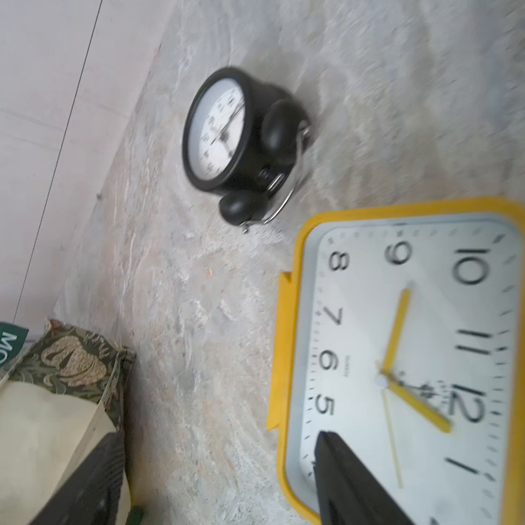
**Question:** Would moving the gripper rightward in the image take it from the yellow clock at (418, 294) toward the black alarm clock at (244, 139)? Answer in JSON.
**Answer:** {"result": "no"}

**Question:** After turning the image 90 degrees counterclockwise, is the yellow clock at (418, 294) above or below the black alarm clock at (244, 139)? Answer in JSON.
**Answer:** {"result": "above"}

